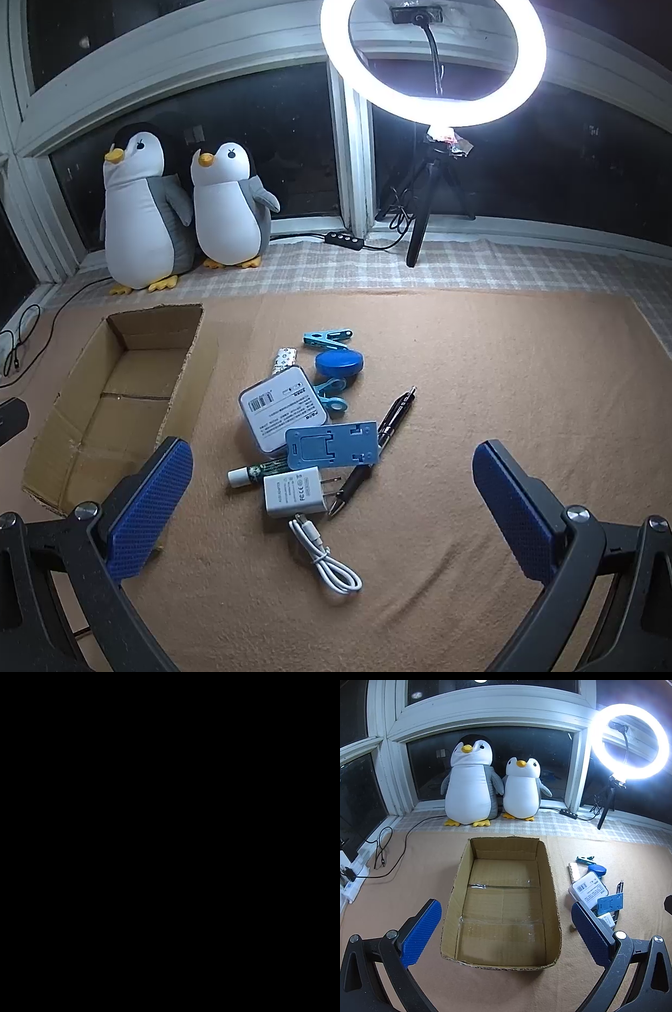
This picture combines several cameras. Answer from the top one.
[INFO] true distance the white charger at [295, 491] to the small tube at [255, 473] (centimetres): 4.4
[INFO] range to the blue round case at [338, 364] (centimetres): 33.0
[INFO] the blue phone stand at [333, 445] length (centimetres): 7.8
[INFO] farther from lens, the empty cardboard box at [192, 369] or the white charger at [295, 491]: empty cardboard box
